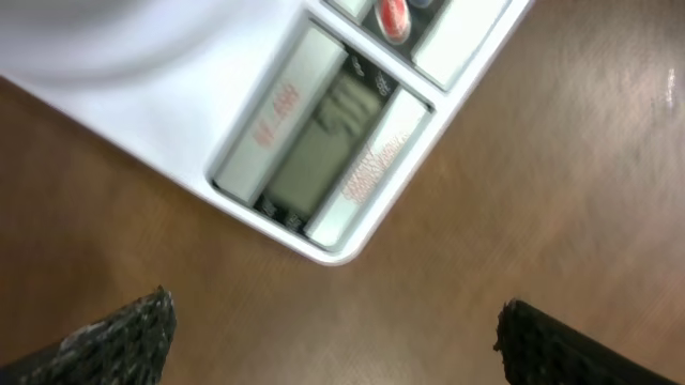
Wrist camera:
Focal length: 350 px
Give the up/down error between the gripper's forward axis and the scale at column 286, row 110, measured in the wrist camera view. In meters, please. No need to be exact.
up: 0.04 metres

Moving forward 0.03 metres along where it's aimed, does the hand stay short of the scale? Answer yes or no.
yes

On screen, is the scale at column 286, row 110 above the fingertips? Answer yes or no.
yes

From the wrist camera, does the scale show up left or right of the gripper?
left

